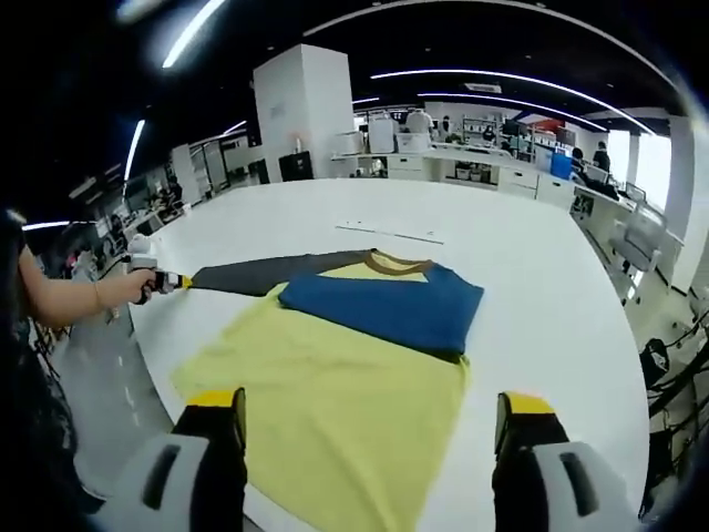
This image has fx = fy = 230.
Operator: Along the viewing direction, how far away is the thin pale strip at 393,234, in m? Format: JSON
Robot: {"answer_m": 0.557}
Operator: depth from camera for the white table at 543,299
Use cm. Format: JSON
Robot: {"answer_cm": 31.8}
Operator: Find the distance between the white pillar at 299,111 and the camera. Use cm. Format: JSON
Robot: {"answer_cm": 215.3}
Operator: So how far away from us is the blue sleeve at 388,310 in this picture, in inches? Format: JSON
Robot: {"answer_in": 13.3}
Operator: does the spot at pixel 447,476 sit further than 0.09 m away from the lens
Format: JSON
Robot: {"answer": true}
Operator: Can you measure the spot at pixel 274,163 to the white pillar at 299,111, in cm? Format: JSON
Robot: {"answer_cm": 83.5}
